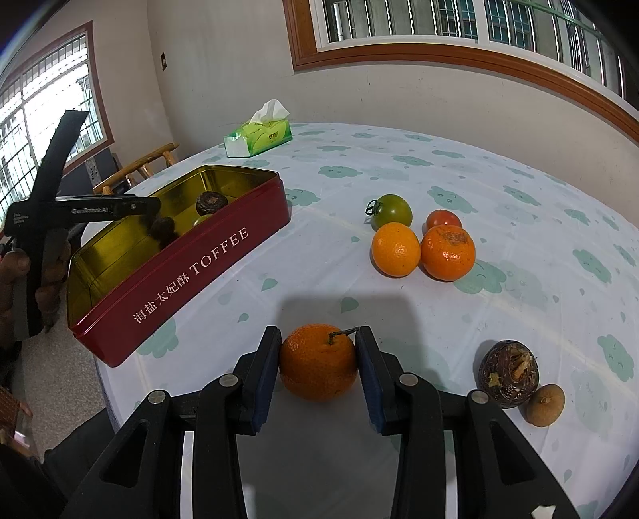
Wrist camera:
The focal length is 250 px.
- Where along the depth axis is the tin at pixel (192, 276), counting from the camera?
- 178 millimetres
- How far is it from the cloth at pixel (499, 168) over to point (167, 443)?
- 529 millimetres
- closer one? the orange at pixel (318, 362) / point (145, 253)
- the orange at pixel (318, 362)
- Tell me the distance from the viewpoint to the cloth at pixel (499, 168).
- 330 millimetres
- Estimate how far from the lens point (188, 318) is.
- 169 millimetres
